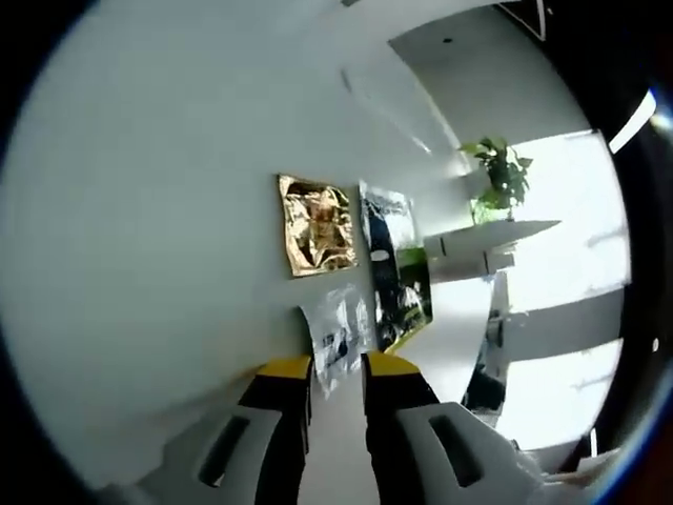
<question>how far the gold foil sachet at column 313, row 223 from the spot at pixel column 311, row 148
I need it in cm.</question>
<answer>Straight line: 6.0 cm.</answer>
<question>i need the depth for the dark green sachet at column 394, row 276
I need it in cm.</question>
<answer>I'd say 20.0 cm.</answer>
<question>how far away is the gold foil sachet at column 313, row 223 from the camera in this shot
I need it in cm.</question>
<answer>14.0 cm from the camera.</answer>
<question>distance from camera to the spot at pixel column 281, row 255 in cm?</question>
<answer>The spot at pixel column 281, row 255 sits about 12.1 cm away.</answer>
